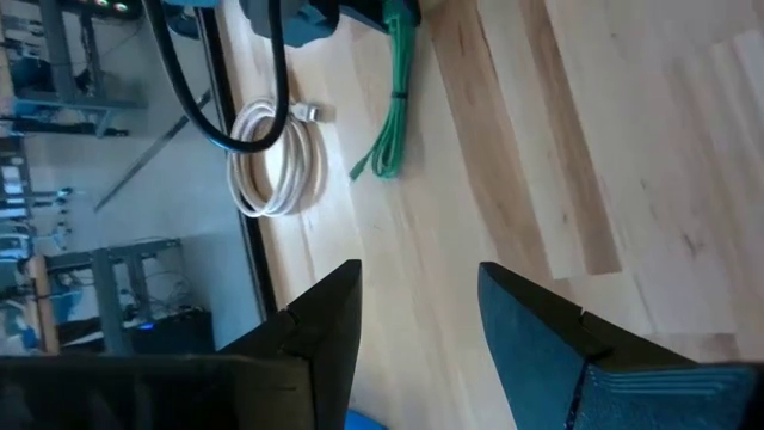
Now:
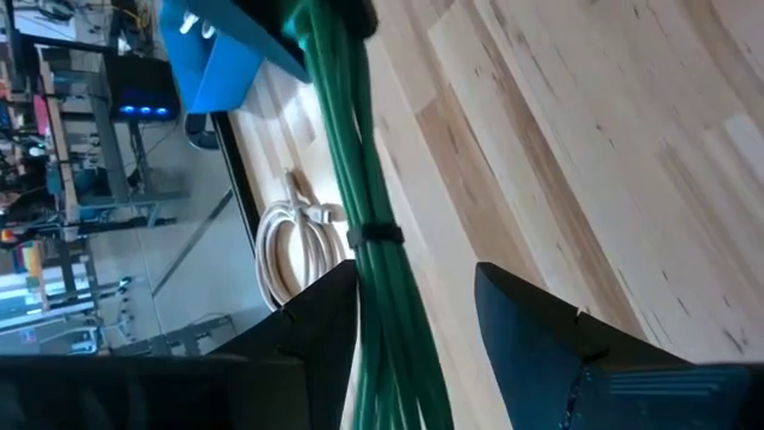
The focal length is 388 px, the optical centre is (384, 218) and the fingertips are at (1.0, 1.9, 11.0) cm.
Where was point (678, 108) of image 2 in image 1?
[695, 19]
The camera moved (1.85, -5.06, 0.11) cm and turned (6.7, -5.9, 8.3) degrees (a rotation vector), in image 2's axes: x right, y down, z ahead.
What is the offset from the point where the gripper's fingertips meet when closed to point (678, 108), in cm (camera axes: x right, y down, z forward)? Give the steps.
Same point in image 1: (695, 19)
Lens distortion: small
With the camera's turn undone = (695, 19) rotated by (-6.7, 5.9, -8.3) degrees = (713, 13)
Shift in y = 13 - 108 = -95 px
Pixels from centre = 13 - 218 = -205 px
Depth = (focal length * move down - pixels from centre * move ahead) / shift = (388 * (-5.06) - (-205) * 0.11) / (-95) = (-1963.28 - (-22.55)) / (-95) = -1940.73 / (-95) = 20.4 cm
Right of the camera: about 15.7 cm
Down from the camera: about -5.9 cm
From the fingertips = (right, down, depth) - fingertips = (15.7, -5.9, 20.4) - (1.0, 1.9, 11.0) = (14.7, -7.8, 9.4) cm
Between the fingers? no
